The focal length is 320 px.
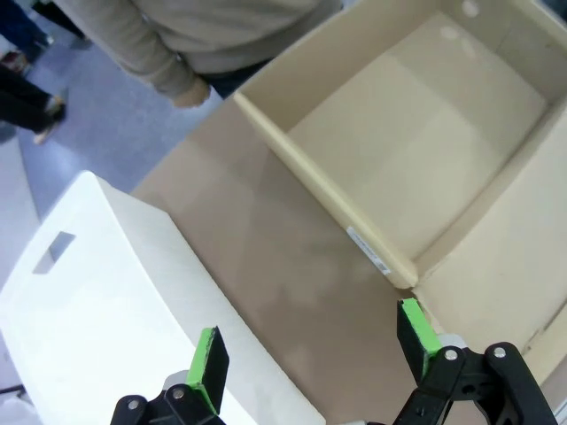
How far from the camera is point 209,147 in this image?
396mm

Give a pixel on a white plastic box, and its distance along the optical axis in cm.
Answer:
[107, 293], 34.2 cm

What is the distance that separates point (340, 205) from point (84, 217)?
0.25 metres

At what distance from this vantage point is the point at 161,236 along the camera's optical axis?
32.0cm

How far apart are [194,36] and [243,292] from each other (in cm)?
36.6

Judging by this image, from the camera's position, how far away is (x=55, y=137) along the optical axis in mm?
1866

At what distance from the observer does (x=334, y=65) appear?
32.2cm

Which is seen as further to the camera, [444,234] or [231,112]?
[231,112]

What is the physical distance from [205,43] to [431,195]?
1.255 ft

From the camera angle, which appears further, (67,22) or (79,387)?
(67,22)

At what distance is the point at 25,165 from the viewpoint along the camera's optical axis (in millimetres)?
1926

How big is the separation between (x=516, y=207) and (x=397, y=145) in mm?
165

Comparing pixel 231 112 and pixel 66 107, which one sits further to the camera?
pixel 66 107

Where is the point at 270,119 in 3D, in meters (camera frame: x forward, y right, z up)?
(0.327, -0.014, 0.104)

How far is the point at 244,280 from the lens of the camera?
1.183 feet

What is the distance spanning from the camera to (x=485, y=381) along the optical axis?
76 millimetres

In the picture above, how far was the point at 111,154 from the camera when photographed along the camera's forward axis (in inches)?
66.27

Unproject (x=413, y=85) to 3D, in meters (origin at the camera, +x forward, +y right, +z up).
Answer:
(0.348, 0.158, 0.161)
